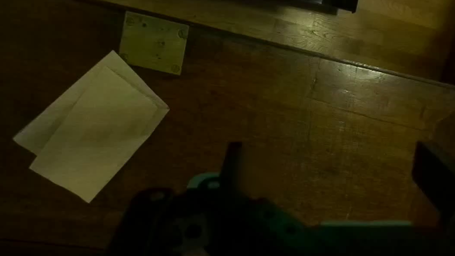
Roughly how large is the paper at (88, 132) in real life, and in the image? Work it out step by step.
Real size ≈ 18.3 cm
Edges: (44, 176), (142, 81)
Size in the image = √((142 − 44)² + (176 − 81)²) = 136 px
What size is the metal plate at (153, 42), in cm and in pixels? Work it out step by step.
Real size ≈ 8.1 cm
Edges: (121, 36), (184, 50)
Size in the image = √((184 − 121)² + (50 − 36)²) = 65 px
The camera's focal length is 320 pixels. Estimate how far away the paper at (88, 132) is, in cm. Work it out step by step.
Depth = focal length × real size / size in the image = 320 × 18.3 / 136 = 43.1 cm
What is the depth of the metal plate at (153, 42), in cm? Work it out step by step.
Depth = focal length × real size / size in the image = 320 × 8.1 / 65 = 39.9 cm
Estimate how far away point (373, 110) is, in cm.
48.7
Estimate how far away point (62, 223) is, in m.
0.443
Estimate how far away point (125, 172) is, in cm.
44.2
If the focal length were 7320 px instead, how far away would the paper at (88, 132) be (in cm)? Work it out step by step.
Depth = focal length × real size / size in the image = 7320 × 18.3 / 136 = 985.0 cm
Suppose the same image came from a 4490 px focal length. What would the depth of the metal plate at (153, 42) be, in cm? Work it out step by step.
Depth = focal length × real size / size in the image = 4490 × 8.1 / 65 = 559.5 cm
